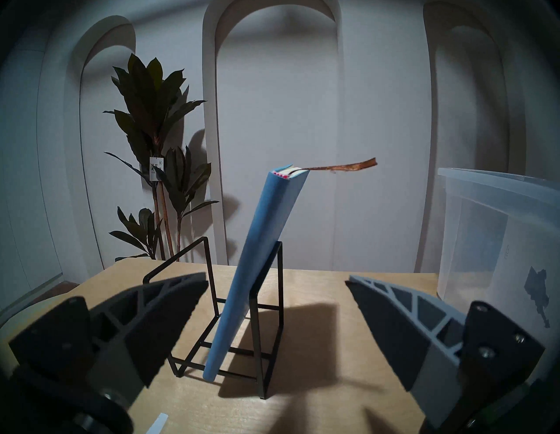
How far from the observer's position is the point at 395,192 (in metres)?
1.20

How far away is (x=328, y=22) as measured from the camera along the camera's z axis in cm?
114.7

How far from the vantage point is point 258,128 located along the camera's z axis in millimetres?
1362

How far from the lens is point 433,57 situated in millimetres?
1128

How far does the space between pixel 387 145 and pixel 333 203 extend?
1.567 feet

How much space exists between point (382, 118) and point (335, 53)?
525 mm

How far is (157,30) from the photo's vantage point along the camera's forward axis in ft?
3.53

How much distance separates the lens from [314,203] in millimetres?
1435

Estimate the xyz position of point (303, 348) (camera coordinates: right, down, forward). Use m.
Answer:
(0.032, 0.177, 0.274)

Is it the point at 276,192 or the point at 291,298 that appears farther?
the point at 291,298

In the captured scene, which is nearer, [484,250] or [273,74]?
[484,250]

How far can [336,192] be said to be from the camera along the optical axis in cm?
130.2

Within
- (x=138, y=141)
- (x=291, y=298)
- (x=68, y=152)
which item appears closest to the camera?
(x=291, y=298)

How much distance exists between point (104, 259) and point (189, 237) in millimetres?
1110

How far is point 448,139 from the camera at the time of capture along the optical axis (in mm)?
1247

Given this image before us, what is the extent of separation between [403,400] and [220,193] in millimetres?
1427

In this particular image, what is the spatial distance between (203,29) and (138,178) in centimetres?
112.8

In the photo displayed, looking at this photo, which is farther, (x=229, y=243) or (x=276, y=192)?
(x=229, y=243)

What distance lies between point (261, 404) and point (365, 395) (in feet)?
0.37

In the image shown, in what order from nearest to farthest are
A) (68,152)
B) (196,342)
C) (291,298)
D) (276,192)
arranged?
(276,192)
(196,342)
(291,298)
(68,152)

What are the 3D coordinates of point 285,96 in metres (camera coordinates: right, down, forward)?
(0.033, -0.756, 1.294)

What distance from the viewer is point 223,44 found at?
124.8 cm

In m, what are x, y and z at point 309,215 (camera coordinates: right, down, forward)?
(0.202, -0.011, 1.459)
